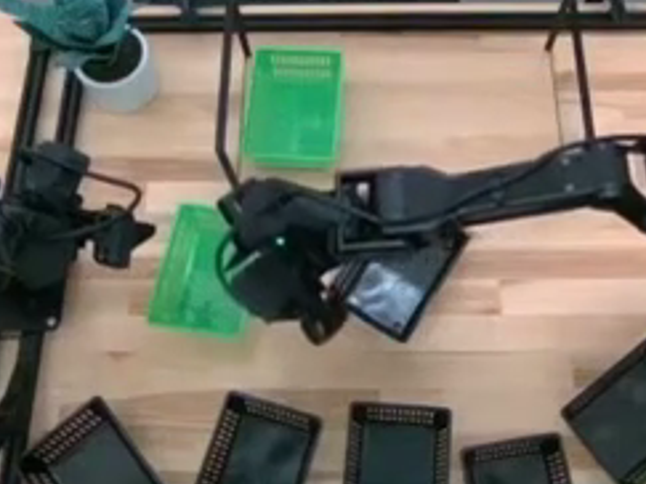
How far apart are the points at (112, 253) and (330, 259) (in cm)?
20.5
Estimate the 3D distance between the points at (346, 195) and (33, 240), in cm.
27.1
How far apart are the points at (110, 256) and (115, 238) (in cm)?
1.9
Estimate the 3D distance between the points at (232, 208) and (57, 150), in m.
0.182
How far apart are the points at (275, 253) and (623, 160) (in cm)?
33.6
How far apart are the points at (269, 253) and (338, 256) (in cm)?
6.7
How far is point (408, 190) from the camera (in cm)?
75.2
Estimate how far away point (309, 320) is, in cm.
85.8
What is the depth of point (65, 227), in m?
0.739
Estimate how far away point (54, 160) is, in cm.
83.1
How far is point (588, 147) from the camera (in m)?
0.726
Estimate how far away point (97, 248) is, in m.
0.812
